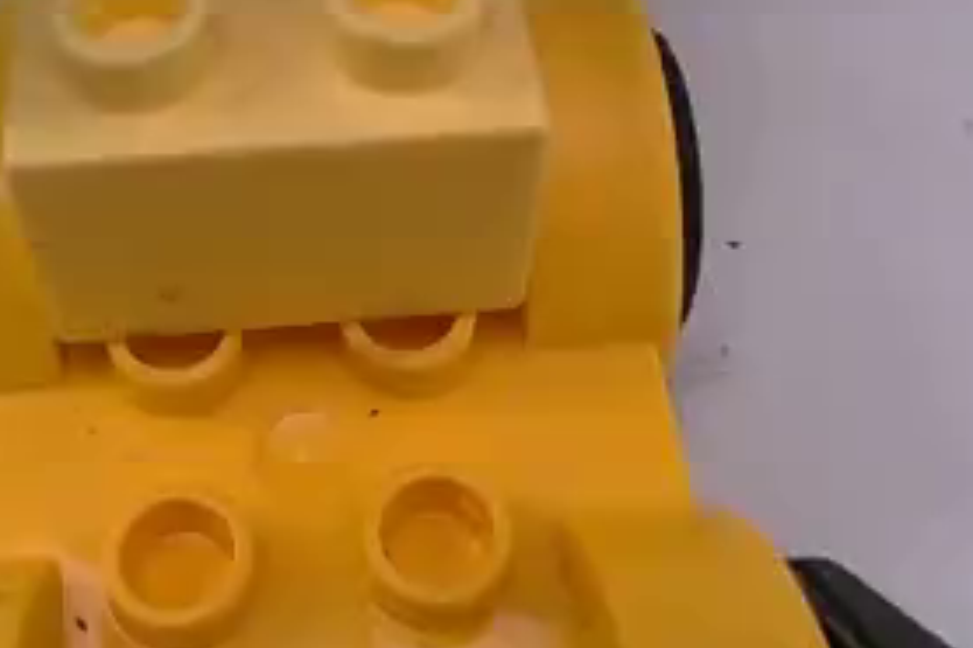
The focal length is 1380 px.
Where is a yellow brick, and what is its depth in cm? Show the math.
Position in the image: (274, 92)
Endpoints: (13, 75), (527, 41)
Span in pixels = √((527 - 13)² + (75 - 41)²) = 515 px
Physical span ≈ 3.1 cm
Distance from the camera = focal length · physical span / span in pixels = 1380 · 3.1 / 515 = 8.3 cm
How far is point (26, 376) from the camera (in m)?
0.096
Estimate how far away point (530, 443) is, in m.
0.092
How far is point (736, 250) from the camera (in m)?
0.126
